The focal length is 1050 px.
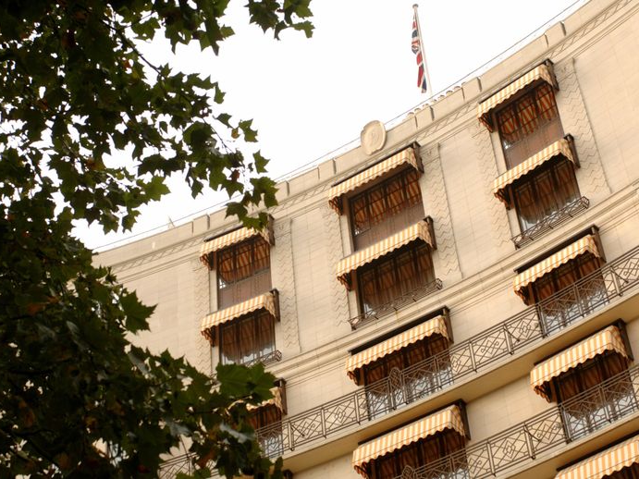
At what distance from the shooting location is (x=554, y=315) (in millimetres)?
23386

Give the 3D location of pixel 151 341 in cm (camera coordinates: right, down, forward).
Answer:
(-476, 289, 2969)

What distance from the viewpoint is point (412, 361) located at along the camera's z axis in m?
25.3

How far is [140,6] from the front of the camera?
942 centimetres

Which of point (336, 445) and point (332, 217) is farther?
point (332, 217)

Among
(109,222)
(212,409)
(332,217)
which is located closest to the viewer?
(212,409)

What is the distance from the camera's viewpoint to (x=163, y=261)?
3116 centimetres

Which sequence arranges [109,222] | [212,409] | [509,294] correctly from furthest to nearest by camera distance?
[509,294] > [109,222] > [212,409]

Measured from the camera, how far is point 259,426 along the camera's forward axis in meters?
26.3

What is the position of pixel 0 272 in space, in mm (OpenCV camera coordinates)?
(-2697, 278, 8885)

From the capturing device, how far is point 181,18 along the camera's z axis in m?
9.46

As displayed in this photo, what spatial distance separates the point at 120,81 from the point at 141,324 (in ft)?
9.27

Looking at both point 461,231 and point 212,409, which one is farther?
point 461,231

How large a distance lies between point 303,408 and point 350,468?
7.10ft

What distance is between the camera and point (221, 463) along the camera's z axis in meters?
7.86

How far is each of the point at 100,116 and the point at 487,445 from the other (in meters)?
14.6

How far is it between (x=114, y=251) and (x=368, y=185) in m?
8.67

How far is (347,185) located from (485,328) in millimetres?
6079

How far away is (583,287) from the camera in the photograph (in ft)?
76.2

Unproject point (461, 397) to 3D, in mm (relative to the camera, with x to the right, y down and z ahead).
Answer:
(3217, 3562, 23732)

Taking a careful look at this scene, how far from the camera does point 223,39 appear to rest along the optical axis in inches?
382

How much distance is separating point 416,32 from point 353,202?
8865mm

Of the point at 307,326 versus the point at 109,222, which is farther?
the point at 307,326
